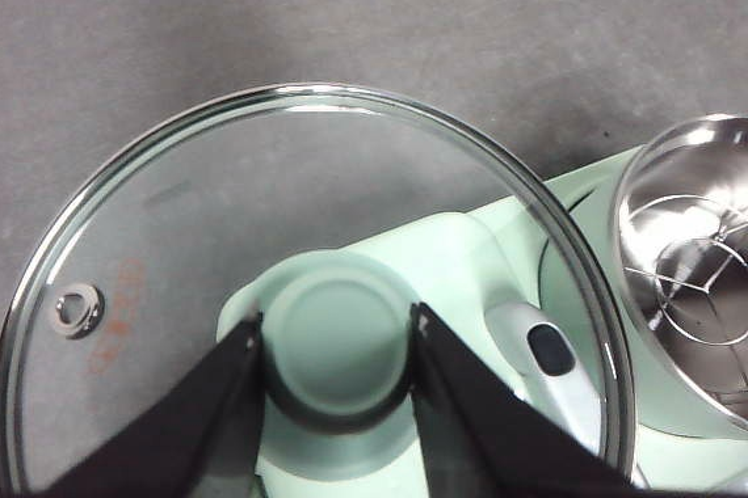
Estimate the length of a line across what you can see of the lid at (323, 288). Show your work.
Actual size ≈ 15.3 cm
Endpoints: (17, 288), (605, 288)
Apparent size = 605 - 17 = 588 px
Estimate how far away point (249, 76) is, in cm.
46.5
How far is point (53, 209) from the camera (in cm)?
41.3
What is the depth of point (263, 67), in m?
0.469
